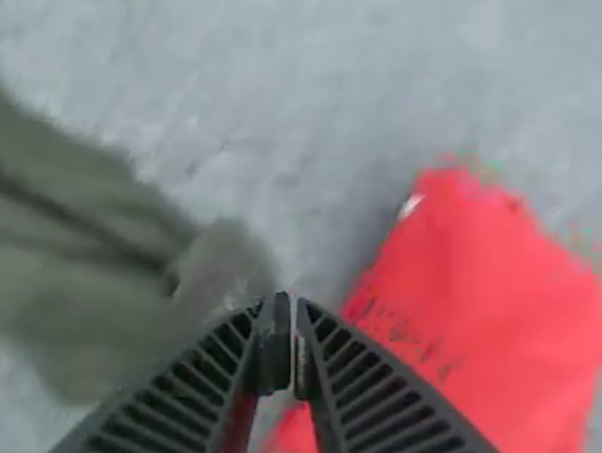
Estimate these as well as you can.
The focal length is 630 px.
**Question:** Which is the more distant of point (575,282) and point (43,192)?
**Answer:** point (575,282)

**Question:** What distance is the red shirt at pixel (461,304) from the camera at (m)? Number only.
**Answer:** 0.315

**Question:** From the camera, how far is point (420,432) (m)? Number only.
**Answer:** 0.093

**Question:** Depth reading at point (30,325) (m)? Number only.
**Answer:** 0.251

